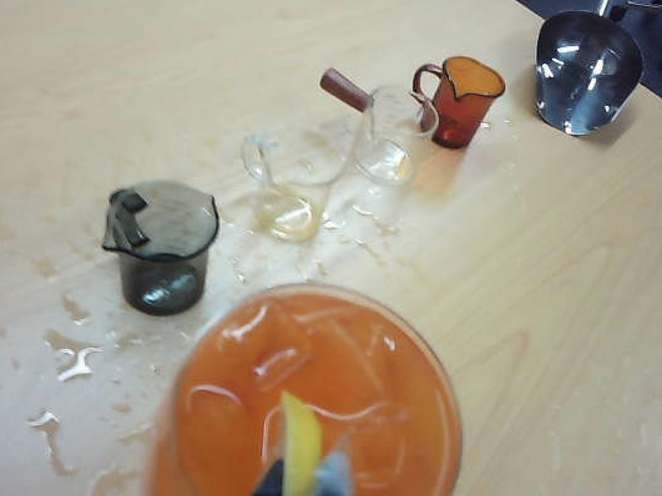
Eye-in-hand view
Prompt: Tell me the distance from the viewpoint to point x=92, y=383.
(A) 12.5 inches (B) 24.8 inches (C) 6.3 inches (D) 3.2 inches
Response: A

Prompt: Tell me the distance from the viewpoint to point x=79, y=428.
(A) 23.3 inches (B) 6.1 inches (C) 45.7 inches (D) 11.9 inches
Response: D

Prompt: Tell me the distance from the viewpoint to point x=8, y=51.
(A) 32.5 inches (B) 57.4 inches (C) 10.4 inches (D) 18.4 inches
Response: D

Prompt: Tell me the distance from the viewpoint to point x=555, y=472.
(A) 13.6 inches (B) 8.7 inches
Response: A

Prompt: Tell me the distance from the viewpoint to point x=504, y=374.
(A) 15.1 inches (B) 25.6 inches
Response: A

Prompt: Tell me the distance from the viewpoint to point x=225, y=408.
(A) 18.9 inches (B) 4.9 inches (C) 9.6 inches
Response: B

